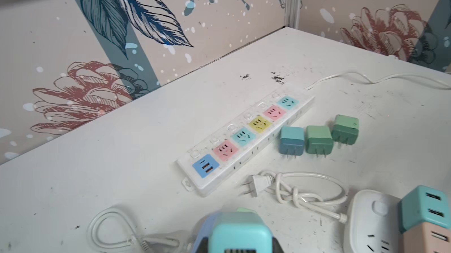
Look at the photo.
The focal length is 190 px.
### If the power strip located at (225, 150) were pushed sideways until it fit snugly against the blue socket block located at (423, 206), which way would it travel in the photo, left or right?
right

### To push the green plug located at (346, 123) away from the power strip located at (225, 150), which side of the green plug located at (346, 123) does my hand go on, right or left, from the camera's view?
left

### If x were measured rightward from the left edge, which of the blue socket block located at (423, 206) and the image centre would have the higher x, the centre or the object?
the object

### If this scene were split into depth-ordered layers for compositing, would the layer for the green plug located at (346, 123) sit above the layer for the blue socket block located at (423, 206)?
no

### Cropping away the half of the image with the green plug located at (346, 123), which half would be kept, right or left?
left

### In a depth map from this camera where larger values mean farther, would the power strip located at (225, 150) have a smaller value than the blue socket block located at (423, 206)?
no

